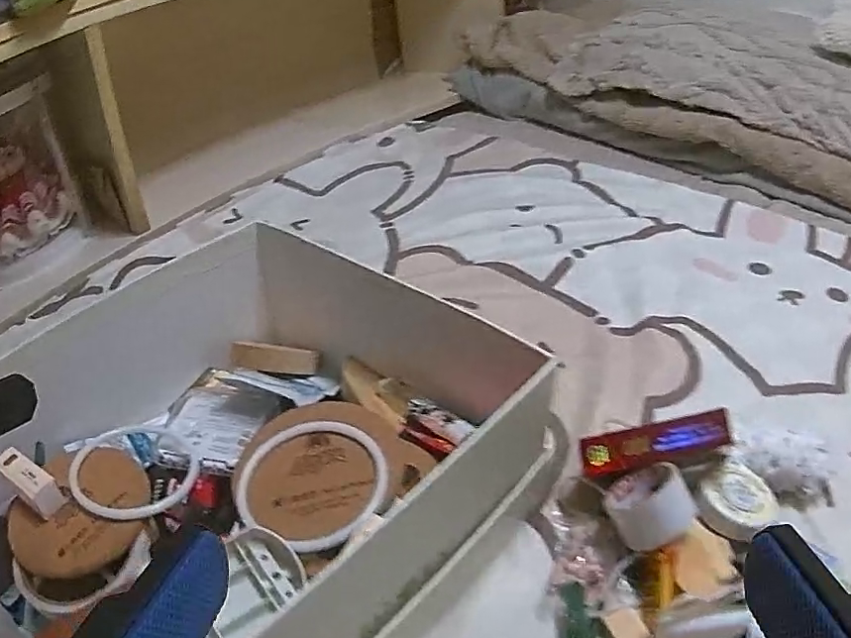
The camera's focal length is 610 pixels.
If you counted objects on each side of the photo's vertical midline, which side's count, left or right, would leave out the tape roll?
Answer: left
In which direction, left or right, would the tape roll travel across the frame if it were taken away from the middle?
Answer: right
